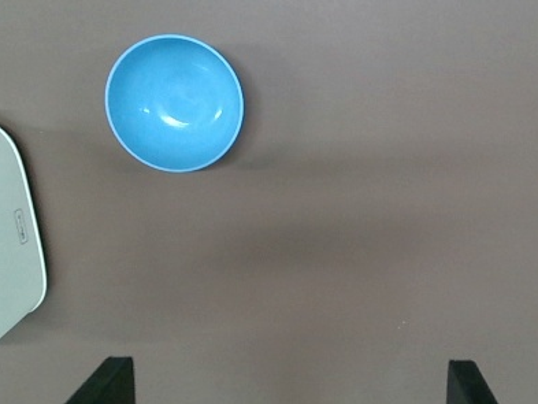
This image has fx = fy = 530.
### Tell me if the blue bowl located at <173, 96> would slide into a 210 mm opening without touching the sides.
Yes

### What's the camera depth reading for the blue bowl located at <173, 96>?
558 mm

